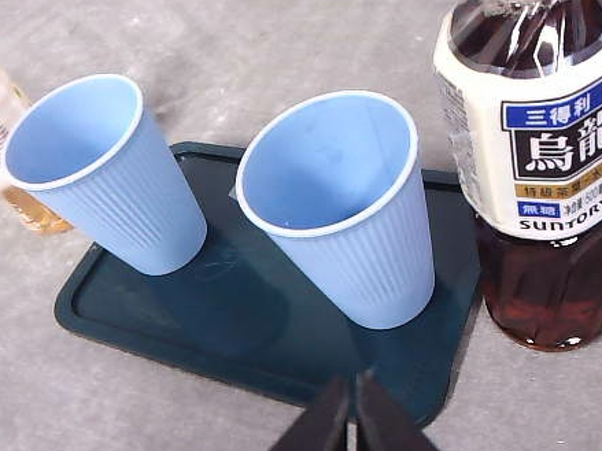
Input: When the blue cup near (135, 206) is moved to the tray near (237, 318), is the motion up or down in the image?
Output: down
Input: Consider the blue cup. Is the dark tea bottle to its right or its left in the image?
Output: right
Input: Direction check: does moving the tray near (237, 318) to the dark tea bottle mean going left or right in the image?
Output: right
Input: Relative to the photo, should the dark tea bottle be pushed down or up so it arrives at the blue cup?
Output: down
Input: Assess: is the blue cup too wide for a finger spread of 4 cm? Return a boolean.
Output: true
